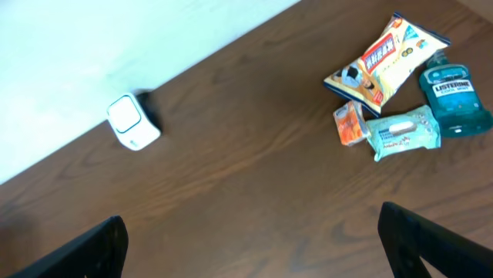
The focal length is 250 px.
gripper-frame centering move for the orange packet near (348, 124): 20.1 centimeters right, 10.8 centimeters down
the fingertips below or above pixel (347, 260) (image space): above
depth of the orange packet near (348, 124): 48.6 centimeters
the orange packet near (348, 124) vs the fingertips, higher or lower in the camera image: higher
